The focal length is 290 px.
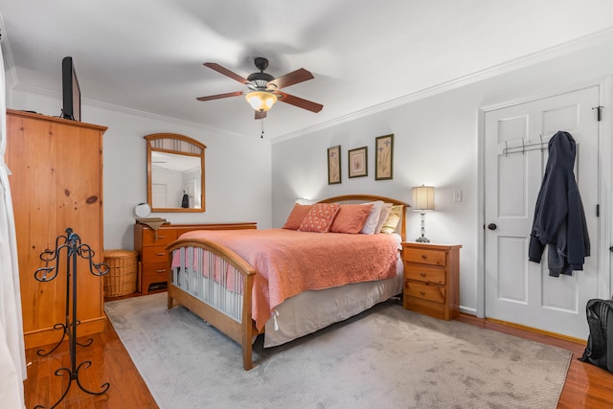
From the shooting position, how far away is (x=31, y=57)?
272 centimetres

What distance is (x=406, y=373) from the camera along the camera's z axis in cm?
190

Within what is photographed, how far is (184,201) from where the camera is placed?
4602 mm

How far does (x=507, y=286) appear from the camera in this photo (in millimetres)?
2816

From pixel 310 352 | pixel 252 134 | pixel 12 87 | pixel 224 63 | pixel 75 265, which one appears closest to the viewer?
pixel 75 265

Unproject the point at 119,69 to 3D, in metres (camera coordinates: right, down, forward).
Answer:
(-1.85, -1.34, 2.92)

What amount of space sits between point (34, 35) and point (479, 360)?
13.7ft

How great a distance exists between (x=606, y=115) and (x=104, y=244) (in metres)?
5.43

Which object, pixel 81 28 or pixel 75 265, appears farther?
pixel 81 28

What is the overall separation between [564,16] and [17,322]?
3.91 meters

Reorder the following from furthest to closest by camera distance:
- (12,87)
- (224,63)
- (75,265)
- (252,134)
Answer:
(252,134) → (12,87) → (224,63) → (75,265)

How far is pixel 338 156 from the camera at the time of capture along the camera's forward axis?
176 inches

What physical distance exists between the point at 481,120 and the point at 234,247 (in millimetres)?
2715

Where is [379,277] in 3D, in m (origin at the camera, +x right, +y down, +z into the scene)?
(0.74, 0.73, 2.98)

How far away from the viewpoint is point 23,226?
2.18 m

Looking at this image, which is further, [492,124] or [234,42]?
[492,124]

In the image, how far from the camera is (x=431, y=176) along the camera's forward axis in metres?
3.40

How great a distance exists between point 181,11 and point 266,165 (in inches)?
148

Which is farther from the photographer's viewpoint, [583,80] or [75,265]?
[583,80]

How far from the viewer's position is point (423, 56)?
2699 millimetres

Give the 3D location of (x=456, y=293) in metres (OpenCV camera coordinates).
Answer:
(1.51, 0.90, 2.97)

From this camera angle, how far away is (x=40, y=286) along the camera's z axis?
225 centimetres

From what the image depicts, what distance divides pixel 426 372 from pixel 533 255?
58.5 inches
